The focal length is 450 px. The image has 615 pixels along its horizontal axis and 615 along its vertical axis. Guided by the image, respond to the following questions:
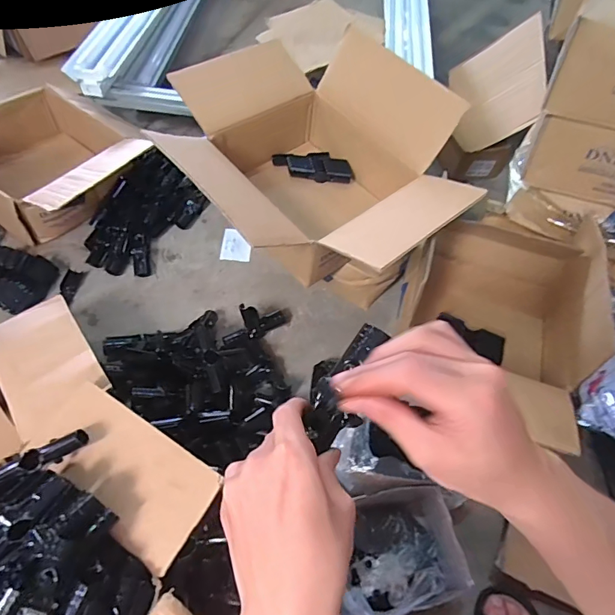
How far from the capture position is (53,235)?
1.006m

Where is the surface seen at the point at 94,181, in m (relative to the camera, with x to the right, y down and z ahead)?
(-0.416, -0.247, 0.888)

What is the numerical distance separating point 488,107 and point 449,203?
1.840 ft

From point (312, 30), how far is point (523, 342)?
3.514 ft

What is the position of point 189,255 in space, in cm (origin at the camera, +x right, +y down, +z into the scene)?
(-26.6, -11.7, 102.5)

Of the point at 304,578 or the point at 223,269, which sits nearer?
the point at 304,578

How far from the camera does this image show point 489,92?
1131 mm

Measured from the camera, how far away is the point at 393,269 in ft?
2.987

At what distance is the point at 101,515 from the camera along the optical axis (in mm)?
551

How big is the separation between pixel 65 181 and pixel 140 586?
2.484ft

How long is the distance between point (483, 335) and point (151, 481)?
0.618 metres

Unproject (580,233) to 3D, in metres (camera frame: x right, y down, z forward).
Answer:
(0.490, -0.133, 0.816)

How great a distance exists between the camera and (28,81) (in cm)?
136.7

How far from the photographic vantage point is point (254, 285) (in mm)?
995

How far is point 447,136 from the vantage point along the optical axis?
2.614ft

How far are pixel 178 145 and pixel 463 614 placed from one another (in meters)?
0.829

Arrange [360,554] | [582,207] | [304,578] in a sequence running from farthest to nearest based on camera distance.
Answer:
[582,207]
[360,554]
[304,578]

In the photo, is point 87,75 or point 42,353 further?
point 87,75

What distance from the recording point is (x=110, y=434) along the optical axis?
625 mm

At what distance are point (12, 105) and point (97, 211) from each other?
1.231 feet

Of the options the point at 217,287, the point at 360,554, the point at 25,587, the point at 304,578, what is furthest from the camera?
the point at 217,287

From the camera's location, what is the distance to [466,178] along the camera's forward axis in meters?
1.184
